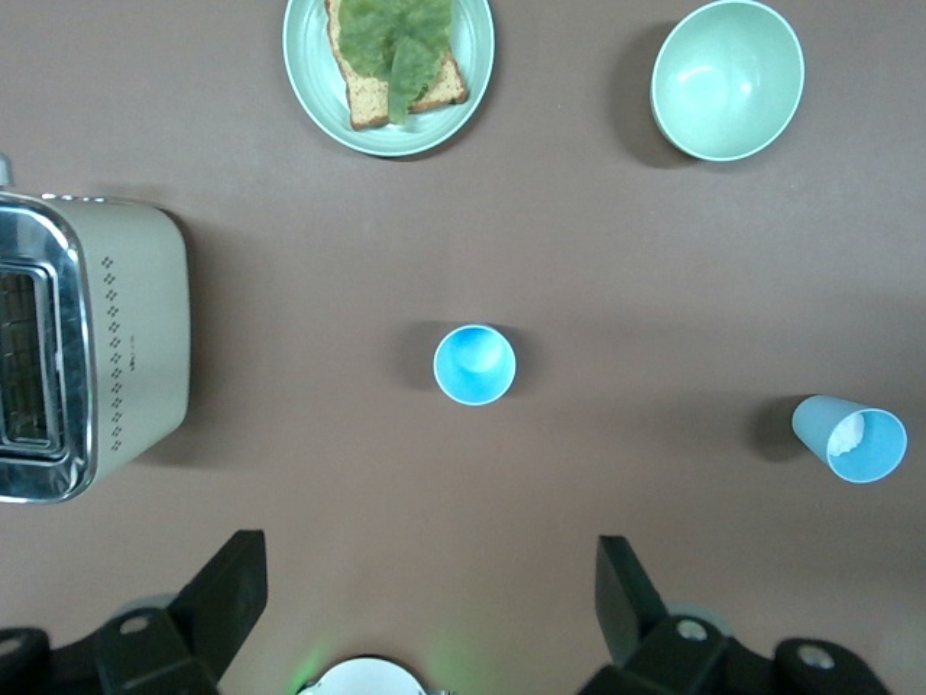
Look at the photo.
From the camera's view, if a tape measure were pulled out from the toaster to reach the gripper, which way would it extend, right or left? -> Right
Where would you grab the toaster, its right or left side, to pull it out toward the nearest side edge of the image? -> Left
